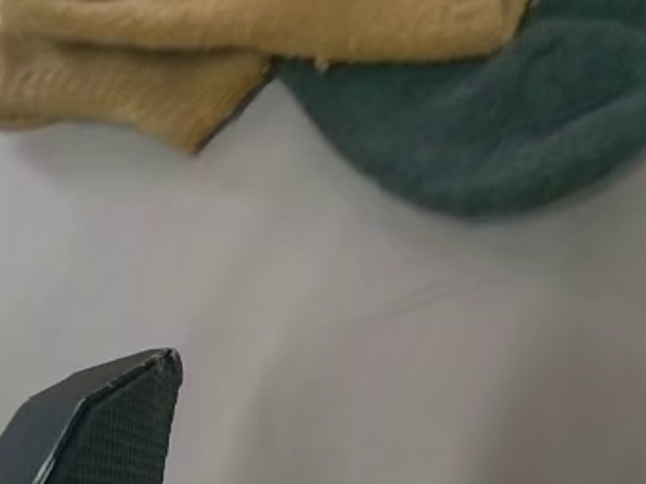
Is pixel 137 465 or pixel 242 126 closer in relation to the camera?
pixel 137 465

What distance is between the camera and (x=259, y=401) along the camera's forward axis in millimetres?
142

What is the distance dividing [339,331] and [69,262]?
71 mm

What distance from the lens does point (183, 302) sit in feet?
0.53

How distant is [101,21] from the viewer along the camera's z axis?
194 mm

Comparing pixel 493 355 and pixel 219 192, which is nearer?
pixel 493 355

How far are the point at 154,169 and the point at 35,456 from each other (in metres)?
0.12

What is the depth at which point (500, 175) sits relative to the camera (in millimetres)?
142

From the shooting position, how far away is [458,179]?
0.15 metres

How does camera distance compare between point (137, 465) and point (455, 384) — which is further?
point (455, 384)

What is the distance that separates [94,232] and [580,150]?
0.11m

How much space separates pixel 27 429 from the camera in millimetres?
72

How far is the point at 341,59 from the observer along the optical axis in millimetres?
171

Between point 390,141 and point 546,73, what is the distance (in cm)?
3.4

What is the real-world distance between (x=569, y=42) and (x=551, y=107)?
1.8cm

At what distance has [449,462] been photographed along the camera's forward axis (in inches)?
4.87

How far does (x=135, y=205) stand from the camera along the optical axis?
0.597 ft

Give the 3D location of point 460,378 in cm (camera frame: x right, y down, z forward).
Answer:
(2.5, 2.4, 13.2)

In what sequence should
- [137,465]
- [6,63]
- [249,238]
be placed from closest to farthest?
[137,465] → [249,238] → [6,63]

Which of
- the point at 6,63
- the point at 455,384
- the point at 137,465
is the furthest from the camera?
the point at 6,63

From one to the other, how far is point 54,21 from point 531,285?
140 millimetres

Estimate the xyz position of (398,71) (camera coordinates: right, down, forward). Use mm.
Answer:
(16, -37, 166)

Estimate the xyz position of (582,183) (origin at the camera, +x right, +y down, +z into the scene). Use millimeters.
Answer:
(50, -11, 144)
